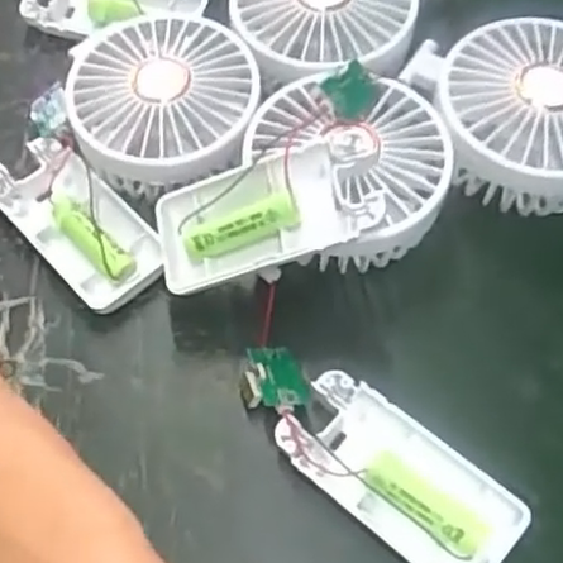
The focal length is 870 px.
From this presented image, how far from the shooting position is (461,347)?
373 millimetres

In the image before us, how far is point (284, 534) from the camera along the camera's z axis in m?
0.337

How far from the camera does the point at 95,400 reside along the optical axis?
362 millimetres

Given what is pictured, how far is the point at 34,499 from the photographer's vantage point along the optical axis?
26.9cm

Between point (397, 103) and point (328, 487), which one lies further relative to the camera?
point (397, 103)

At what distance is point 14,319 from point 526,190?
229 millimetres

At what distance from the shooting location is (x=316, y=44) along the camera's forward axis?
16.67 inches

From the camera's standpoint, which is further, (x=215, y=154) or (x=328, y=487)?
(x=215, y=154)

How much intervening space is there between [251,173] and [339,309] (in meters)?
0.073

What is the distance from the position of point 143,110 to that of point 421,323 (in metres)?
0.153

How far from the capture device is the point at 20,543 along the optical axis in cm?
26.4

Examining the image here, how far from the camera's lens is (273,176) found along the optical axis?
350 millimetres

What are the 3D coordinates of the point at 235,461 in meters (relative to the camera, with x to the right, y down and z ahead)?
(-0.019, 0.073, 0.352)

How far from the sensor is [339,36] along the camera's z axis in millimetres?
422

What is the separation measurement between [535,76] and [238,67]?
0.129 metres

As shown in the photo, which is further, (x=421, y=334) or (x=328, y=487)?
(x=421, y=334)

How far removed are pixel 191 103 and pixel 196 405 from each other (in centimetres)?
13.4

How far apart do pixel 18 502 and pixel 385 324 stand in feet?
0.577

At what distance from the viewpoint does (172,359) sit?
1.225 ft

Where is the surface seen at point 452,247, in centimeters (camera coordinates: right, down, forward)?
(7.7, -1.5, 40.8)

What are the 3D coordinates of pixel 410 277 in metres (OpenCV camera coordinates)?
(0.057, -0.001, 0.395)
